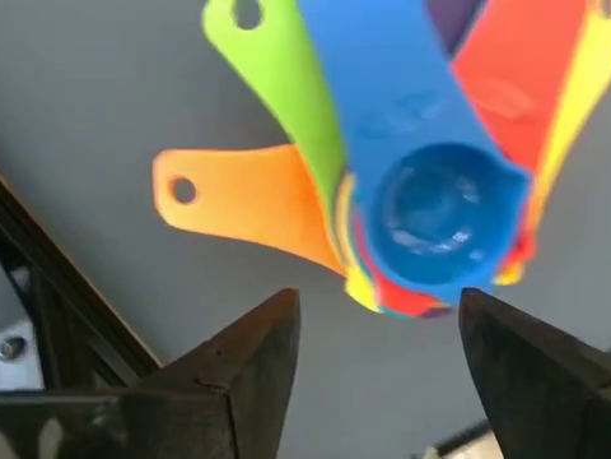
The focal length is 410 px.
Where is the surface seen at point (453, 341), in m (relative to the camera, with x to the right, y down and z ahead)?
(0.093, 0.069, 0.249)

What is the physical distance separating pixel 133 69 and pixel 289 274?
11.7 cm

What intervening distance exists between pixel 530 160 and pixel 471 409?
208 mm

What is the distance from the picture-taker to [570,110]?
0.428ft

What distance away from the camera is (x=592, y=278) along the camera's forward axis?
0.246 meters

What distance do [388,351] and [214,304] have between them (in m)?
0.107

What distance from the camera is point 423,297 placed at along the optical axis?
145 millimetres

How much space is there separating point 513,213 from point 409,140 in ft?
0.140

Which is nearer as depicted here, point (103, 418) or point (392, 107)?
point (103, 418)

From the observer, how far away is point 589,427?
0.055 meters

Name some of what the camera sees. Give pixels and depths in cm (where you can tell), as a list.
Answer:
- yellow handle (588, 77)
- blue cup (443, 218): 14.1 cm
- green handle (271, 83): 13.5 cm
- red handle (512, 77): 12.7 cm
- orange handle (238, 198)

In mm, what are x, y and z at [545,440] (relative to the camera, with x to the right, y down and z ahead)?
(41, 36, 66)

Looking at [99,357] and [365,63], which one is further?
[99,357]

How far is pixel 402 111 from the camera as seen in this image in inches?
4.77

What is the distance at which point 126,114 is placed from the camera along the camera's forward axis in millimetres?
182

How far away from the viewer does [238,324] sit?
0.083m

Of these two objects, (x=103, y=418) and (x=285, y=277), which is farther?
(x=285, y=277)

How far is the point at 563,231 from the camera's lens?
231mm
